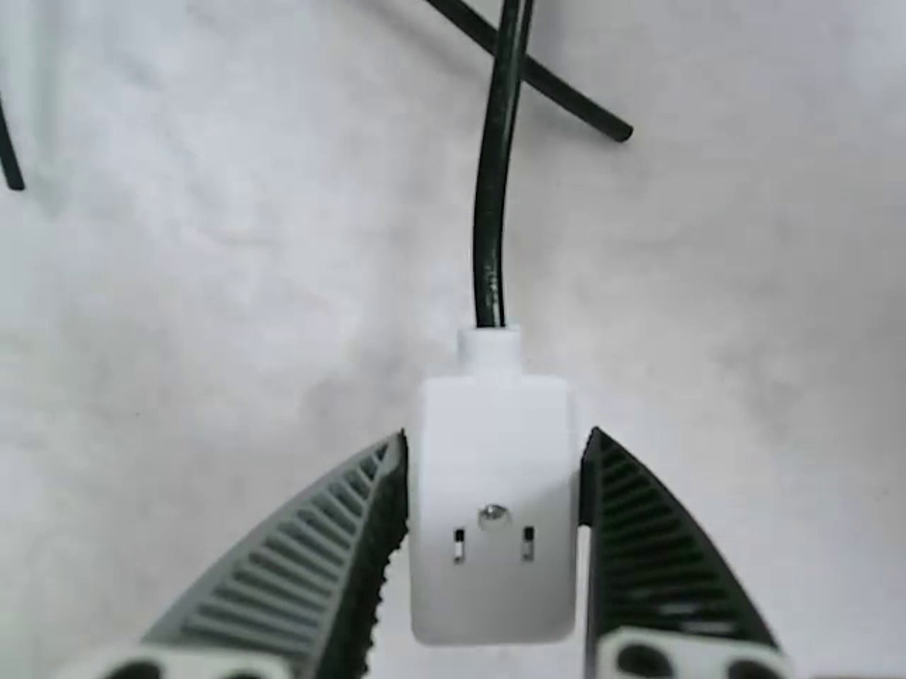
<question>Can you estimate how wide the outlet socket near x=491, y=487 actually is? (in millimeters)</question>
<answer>about 30 mm</answer>
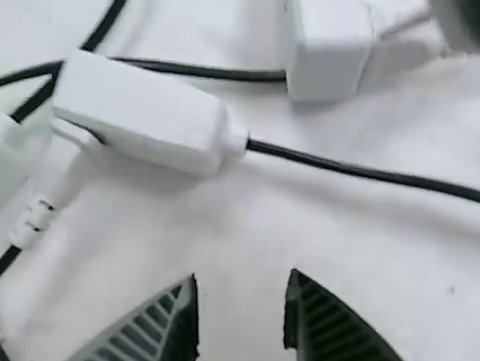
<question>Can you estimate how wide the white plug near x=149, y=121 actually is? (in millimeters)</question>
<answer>about 24 mm</answer>
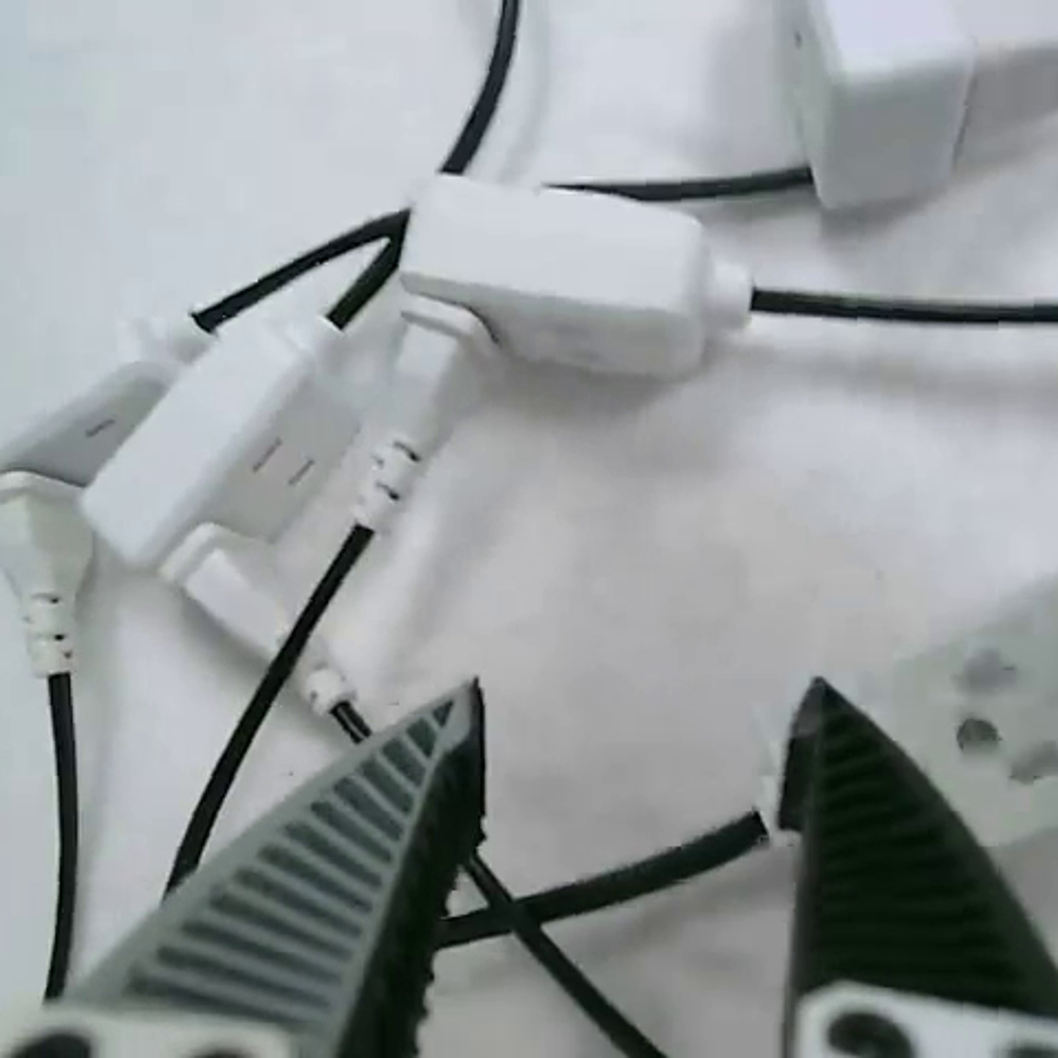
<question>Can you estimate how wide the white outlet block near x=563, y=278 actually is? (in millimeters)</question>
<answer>about 26 mm</answer>
